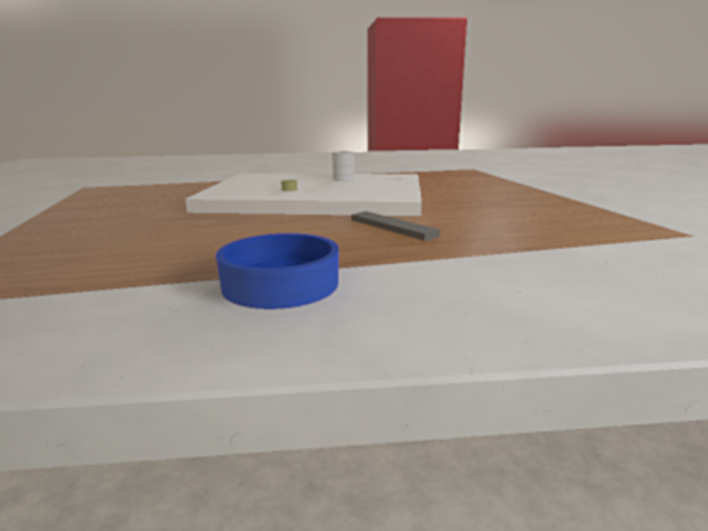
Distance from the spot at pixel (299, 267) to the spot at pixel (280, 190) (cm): 25 centimeters
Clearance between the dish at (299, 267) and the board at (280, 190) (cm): 14 centimeters
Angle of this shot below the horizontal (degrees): 20 deg
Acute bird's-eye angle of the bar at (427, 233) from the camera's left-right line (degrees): 49 deg
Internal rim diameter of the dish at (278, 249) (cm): 6 centimeters
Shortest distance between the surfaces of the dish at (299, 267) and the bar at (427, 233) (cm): 9 centimeters
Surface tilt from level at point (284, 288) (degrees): 88 deg
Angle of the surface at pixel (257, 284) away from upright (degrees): 2 deg
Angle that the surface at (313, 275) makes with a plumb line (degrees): 2 deg
